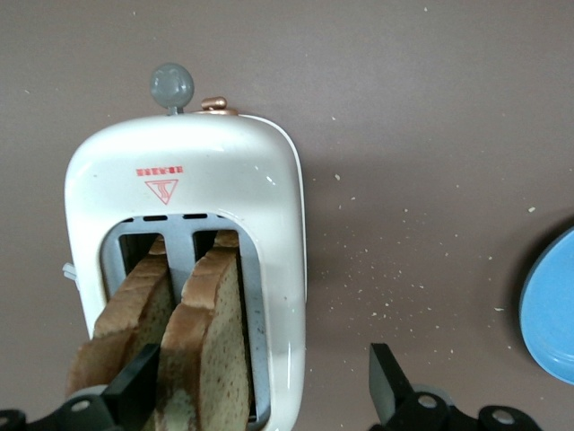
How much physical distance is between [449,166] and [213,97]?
0.233 metres

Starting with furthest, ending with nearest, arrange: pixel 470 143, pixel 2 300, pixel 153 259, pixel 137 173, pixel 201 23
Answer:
1. pixel 2 300
2. pixel 470 143
3. pixel 201 23
4. pixel 153 259
5. pixel 137 173

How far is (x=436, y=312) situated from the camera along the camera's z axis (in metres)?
0.374

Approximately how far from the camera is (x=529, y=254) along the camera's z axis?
35.4cm

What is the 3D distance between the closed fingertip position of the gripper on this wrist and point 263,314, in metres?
0.036

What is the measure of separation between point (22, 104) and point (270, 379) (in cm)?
33.8

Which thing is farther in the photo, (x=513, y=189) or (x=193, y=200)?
(x=513, y=189)

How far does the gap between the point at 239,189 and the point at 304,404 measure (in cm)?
33.0

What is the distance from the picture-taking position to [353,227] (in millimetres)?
351

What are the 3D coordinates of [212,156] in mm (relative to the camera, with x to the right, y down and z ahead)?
(-39, -32, 176)

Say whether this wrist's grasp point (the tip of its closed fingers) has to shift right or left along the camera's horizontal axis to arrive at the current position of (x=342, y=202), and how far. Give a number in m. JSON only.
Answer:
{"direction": "right", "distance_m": 0.062}

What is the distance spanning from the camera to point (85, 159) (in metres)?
0.178

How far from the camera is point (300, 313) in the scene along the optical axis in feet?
0.681

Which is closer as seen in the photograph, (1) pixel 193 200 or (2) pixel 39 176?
(1) pixel 193 200

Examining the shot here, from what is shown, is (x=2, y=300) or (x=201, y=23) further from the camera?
(x=2, y=300)

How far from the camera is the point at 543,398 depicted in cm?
39.8

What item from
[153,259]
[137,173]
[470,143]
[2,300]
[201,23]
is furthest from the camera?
[2,300]

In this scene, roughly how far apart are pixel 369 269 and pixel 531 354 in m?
0.187

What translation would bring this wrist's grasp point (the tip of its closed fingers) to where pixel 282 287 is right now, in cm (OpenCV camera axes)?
(0.6, -2.4, 3.0)

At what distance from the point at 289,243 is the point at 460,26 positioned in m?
0.261

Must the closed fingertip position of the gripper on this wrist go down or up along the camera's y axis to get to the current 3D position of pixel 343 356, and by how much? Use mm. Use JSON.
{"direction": "down", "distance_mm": 91}

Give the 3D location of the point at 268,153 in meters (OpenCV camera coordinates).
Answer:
(-0.011, -0.035, 0.185)

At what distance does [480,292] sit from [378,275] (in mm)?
111

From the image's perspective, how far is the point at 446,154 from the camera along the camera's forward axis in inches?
13.04

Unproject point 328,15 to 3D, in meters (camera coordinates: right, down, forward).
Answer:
(0.034, -0.179, 0.303)

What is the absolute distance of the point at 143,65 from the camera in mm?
316

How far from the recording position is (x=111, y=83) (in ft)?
1.051
